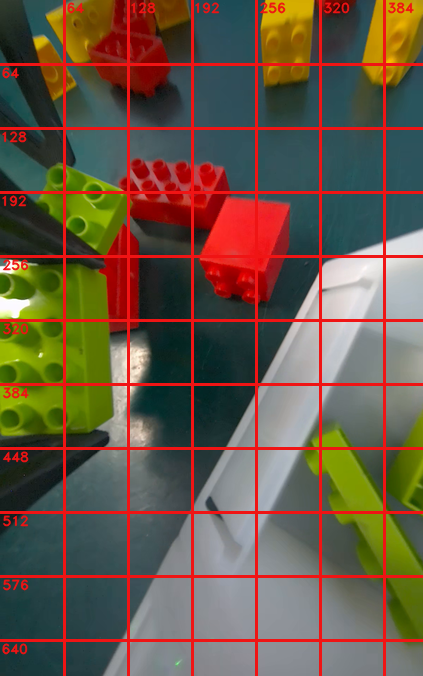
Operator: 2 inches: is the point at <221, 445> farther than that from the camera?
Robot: Yep
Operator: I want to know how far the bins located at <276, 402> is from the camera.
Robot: It's 3.3 inches away.
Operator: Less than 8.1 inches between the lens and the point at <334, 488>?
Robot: Yep
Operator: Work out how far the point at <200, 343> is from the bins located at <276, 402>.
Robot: 2.5 inches
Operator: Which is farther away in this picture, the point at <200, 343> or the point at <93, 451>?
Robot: It's the point at <200, 343>.
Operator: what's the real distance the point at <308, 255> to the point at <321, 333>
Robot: Estimated: 2.8 inches.
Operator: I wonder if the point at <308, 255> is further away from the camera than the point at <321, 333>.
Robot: Yep
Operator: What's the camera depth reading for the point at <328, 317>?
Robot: I'd say 3.4 inches.
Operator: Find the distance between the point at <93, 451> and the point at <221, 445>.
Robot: Roughly 2.2 inches in a straight line.
